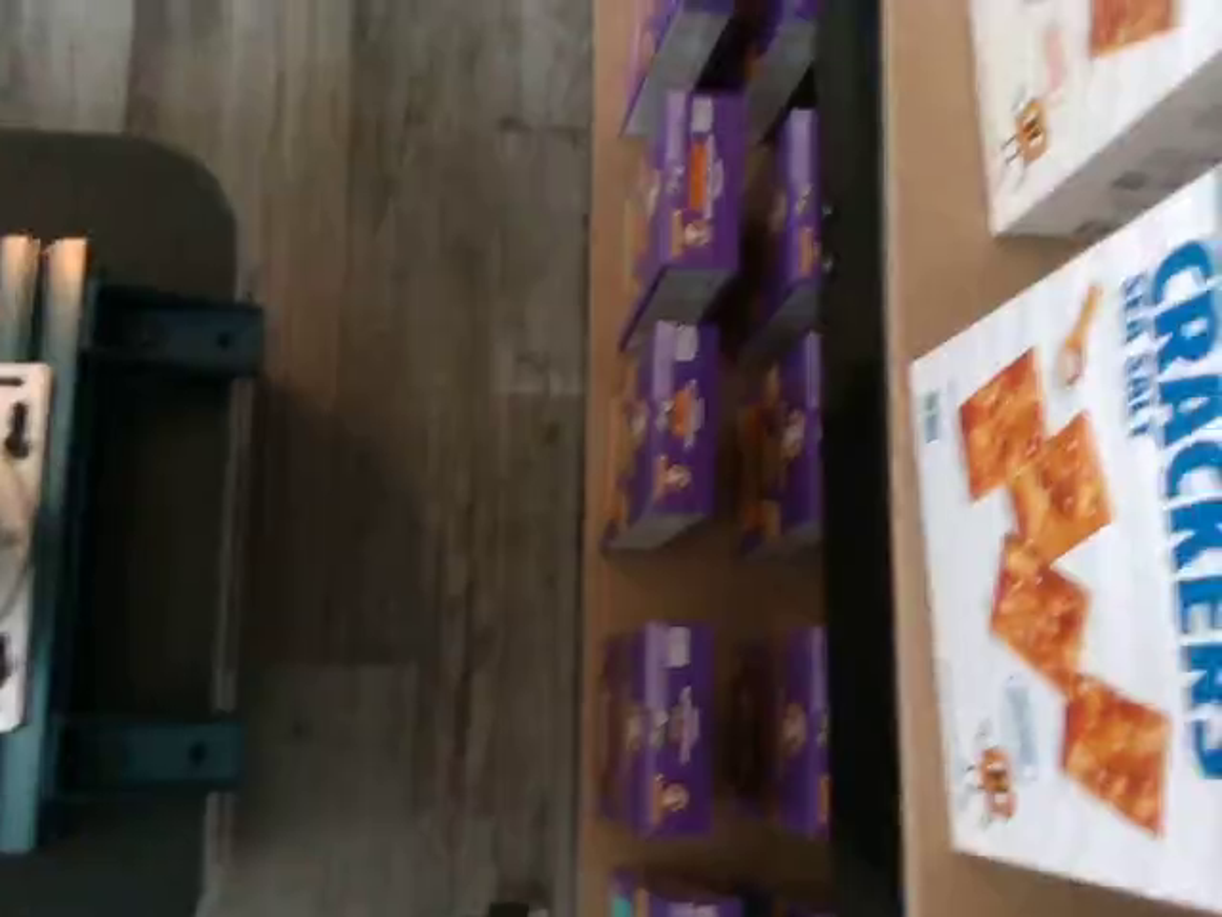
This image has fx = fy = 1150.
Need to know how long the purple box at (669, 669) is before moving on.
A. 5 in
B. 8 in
A
